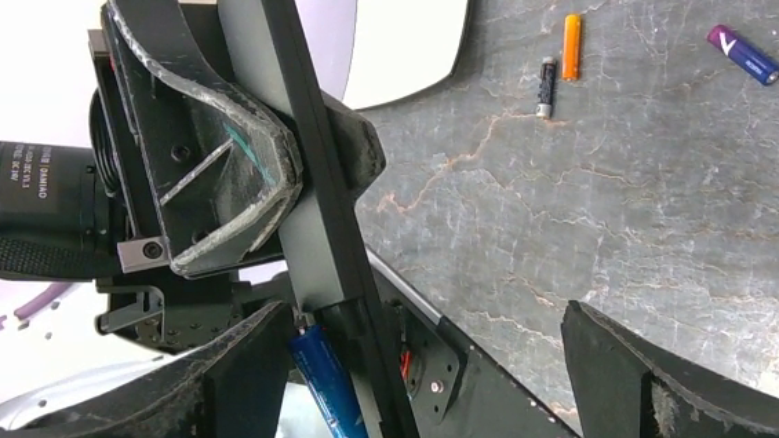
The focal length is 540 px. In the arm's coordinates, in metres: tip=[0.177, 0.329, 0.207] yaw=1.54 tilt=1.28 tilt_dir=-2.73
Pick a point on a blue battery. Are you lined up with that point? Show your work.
Blue battery: at (328, 379)
Going straight down, the gripper lands at: (426, 314)
Gap right in the picture ≈ -0.010 m
Gap up in the picture ≈ -0.016 m
Picture right, in the arm's axes = (cos(yaw), sin(yaw)) = (cos(1.54), sin(1.54)) = (0.031, 1.000)
Picture up, in the arm's axes = (-sin(yaw), cos(yaw)) = (-1.000, 0.031)
Move = gap right × picture right + gap up × picture up = -0.010 × (0.031, 1.000) + (-0.016) × (-1.000, 0.031) = (0.016, -0.010) m
Goal = tip + move = (0.177, 0.329) + (0.016, -0.010) = (0.193, 0.319) m
Length of the move = √(0.016² + (-0.010)²) = 0.019 m
Lined up (within 0.02 m)? 0.019 < 0.02, so yes
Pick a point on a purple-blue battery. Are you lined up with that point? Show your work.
Purple-blue battery: at (738, 51)
Going straight down, the gripper lands at: (426, 314)
Gap right in the picture ≈ 0.010 m
Gap up in the picture ≈ 0.133 m
Picture right, in the arm's axes = (cos(yaw), sin(yaw)) = (cos(1.54), sin(1.54)) = (0.031, 1.000)
Picture up, in the arm's axes = (-sin(yaw), cos(yaw)) = (-1.000, 0.031)
Move = gap right × picture right + gap up × picture up = 0.010 × (0.031, 1.000) + 0.133 × (-1.000, 0.031) = (-0.133, 0.014) m
Goal = tip + move = (0.177, 0.329) + (-0.133, 0.014) = (0.044, 0.343) m
Length of the move = √((-0.133)² + 0.014²) = 0.134 m
Lined up (within 0.02 m)? 0.134 ≥ 0.02, so no
